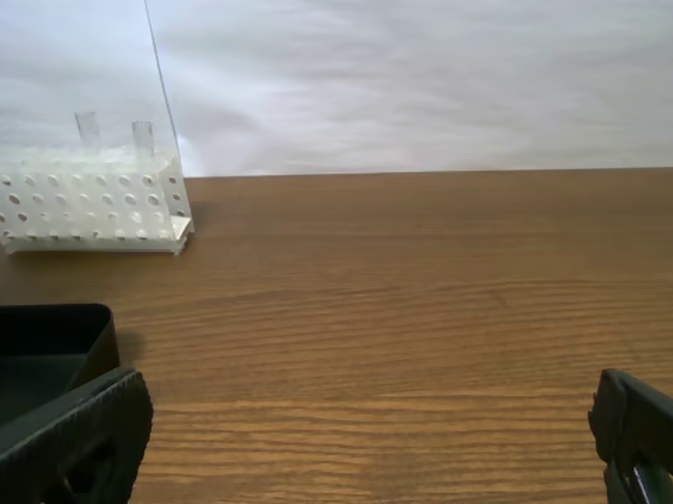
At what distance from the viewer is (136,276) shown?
44.1cm

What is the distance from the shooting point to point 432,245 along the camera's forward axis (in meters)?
0.47

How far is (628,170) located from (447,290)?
16.01 inches

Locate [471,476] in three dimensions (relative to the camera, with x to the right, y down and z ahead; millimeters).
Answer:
(77, 129, 253)

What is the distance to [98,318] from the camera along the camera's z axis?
0.33m

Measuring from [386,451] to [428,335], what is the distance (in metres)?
0.11

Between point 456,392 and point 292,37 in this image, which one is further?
point 292,37

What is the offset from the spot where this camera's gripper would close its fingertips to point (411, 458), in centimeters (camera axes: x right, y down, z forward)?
(3.6, 9.3, 16.9)

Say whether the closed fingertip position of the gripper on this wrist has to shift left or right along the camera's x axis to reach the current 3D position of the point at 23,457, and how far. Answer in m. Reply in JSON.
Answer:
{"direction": "left", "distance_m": 0.053}

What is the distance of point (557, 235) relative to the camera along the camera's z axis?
47.4 cm

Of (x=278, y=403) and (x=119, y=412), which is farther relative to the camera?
(x=278, y=403)

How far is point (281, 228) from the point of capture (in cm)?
50.8

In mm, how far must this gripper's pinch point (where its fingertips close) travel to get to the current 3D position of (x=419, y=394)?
225

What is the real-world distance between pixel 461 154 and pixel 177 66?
37.4 cm

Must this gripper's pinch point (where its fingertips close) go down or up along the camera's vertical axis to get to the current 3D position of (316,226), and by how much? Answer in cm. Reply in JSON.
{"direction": "up", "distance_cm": 5.9}

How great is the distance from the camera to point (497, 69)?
0.55 metres

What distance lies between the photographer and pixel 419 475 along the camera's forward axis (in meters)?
0.26

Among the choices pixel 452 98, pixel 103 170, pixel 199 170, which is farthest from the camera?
pixel 199 170

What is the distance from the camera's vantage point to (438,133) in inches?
23.58

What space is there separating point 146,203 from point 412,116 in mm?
337

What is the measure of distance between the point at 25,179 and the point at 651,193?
69.1cm

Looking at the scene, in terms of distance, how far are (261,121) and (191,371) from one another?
1.187 feet

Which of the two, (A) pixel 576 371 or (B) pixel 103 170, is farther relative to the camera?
(B) pixel 103 170

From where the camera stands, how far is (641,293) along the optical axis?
38.5 centimetres

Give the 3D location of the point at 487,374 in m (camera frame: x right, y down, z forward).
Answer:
(0.107, 0.087, 0.317)

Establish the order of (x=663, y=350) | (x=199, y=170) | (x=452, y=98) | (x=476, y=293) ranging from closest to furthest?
(x=663, y=350) → (x=476, y=293) → (x=452, y=98) → (x=199, y=170)

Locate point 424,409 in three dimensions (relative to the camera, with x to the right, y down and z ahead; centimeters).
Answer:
(5.8, 10.4, 29.6)
